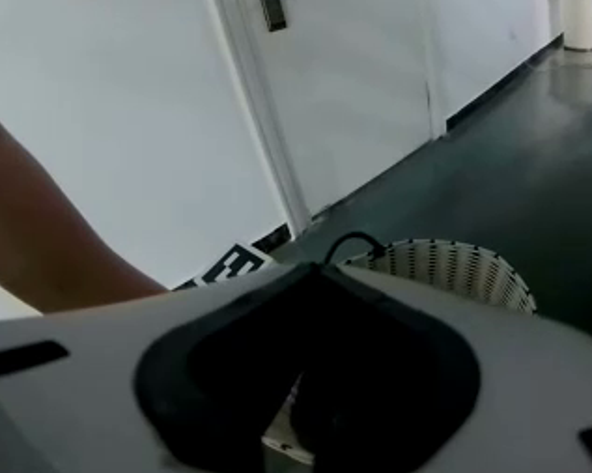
camera depth of point x=350, y=184: 1264 millimeters
point x=193, y=167 → the basket located at x=454, y=270 length: 804 millimeters
point x=211, y=141 observed depth: 875 millimeters
